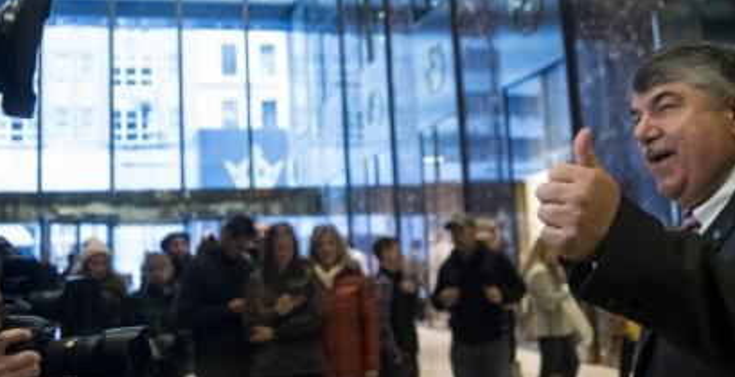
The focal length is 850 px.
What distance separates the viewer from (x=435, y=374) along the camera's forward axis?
28.0ft

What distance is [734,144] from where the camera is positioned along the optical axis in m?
1.36

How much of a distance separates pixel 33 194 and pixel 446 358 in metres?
10.3

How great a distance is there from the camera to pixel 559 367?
19.5 ft

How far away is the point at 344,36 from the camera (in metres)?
14.9

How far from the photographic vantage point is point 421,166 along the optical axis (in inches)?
455

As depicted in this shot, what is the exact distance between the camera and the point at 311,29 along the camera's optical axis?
17223 mm

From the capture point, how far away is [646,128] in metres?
1.42

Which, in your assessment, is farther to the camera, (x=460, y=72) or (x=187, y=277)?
(x=460, y=72)

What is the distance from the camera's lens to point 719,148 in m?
1.36

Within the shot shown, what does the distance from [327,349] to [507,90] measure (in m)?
5.06

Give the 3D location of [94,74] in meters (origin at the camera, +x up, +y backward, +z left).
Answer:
(2.35, -17.11, 5.62)

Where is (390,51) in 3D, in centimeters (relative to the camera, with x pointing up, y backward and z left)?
(203, -1247, -34)

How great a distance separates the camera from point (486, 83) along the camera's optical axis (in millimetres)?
9450

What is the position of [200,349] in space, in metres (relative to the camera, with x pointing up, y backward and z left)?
(-0.83, -4.31, 0.86)

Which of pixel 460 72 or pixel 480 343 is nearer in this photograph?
pixel 480 343

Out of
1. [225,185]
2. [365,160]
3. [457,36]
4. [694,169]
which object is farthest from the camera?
[225,185]

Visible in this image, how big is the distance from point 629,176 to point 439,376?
3.03m

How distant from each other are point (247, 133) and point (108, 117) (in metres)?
2.91

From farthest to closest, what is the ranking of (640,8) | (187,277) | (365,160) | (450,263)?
(365,160) > (640,8) > (450,263) > (187,277)

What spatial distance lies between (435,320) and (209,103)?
25.1ft

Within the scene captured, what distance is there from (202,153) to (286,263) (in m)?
13.8
